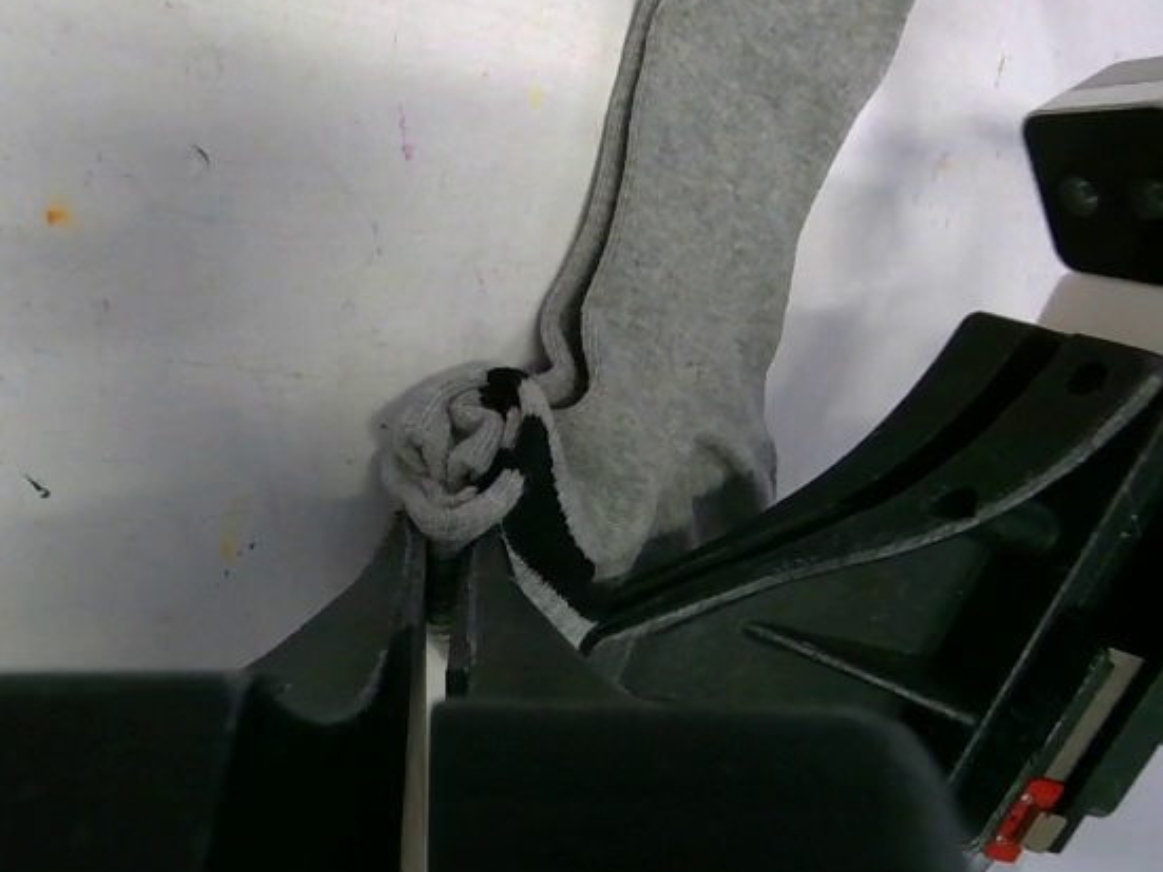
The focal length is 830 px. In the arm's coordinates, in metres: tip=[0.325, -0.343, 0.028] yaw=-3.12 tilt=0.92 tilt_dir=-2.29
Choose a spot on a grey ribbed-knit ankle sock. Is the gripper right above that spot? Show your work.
Grey ribbed-knit ankle sock: at (608, 461)
Where the gripper would land: (402, 511)
Gap right in the image ≈ 0.043 m
Gap up in the image ≈ 0.006 m
Image right, in the arm's axes = (cos(yaw), sin(yaw)) = (cos(-3.12), sin(-3.12)) = (-1.000, -0.022)
Image up, in the arm's axes = (-sin(yaw), cos(yaw)) = (0.022, -1.000)
Move = gap right × image right + gap up × image up = 0.043 × (-1.000, -0.022) + 0.006 × (0.022, -1.000) = (-0.043, -0.007) m
Target = tip + move = (0.325, -0.343) + (-0.043, -0.007) = (0.282, -0.350) m
Length of the move = √((-0.043)² + (-0.007)²) = 0.044 m
Lined up (within 0.02 m)? 0.044 ≥ 0.02, so no
